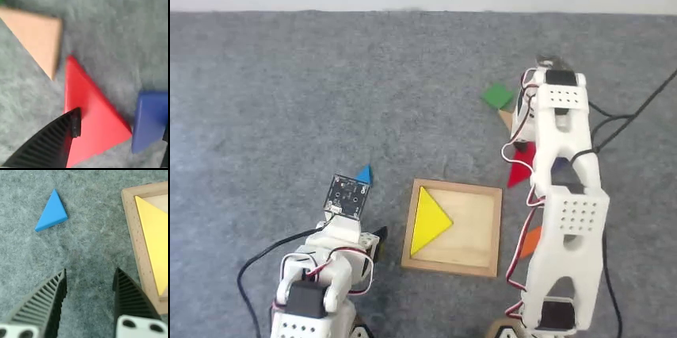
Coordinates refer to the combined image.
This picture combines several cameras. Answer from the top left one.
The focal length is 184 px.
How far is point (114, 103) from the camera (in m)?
0.124
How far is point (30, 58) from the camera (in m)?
0.112
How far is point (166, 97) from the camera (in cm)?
11.3
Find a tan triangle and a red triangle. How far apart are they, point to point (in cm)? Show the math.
Tan triangle: at (37, 33), depth ≈ 9.7 cm
Red triangle: at (90, 109), depth ≈ 12.1 cm
Gap across the image ≈ 5.2 cm
Depth gap = 12.1 - 9.7 = 2.4 cm
Straight-line distance = sqrt(gap across the image^2 + depth gap^2) = sqrt(5.2^2 + 2.4^2) = 5.7 cm
